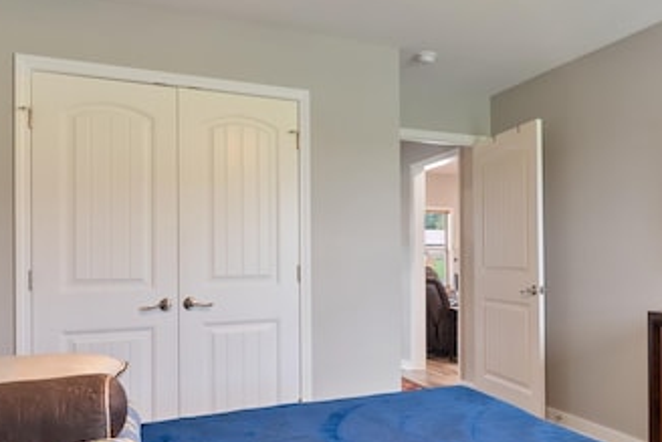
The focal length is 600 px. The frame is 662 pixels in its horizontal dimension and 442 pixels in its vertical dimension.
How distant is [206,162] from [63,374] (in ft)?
6.66

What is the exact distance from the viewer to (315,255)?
360 centimetres

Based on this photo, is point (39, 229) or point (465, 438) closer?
point (465, 438)

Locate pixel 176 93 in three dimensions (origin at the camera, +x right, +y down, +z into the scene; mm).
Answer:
(-774, -663, 3449)

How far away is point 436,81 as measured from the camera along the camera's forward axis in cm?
442

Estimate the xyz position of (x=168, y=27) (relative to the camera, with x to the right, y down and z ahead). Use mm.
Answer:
(-807, -1007, 3452)

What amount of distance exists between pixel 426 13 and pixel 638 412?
253cm

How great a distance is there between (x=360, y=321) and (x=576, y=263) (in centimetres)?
146

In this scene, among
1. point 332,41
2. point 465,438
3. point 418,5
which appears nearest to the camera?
point 465,438

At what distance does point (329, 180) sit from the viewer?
3.66 metres

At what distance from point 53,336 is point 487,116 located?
3335 mm

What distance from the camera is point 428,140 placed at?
181 inches

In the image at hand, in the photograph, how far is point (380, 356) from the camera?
366 centimetres

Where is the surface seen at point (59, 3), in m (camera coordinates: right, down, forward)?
(-1.26, -1.04, 3.31)

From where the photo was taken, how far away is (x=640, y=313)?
3.14m

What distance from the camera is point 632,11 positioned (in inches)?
116

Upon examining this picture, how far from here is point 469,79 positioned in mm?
4345

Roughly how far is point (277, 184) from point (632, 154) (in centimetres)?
208

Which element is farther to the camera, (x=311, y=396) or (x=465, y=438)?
(x=311, y=396)

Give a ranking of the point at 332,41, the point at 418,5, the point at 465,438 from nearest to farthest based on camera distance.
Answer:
the point at 465,438, the point at 418,5, the point at 332,41

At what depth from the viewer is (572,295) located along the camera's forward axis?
3.73m

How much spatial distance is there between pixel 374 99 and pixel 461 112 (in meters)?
1.19
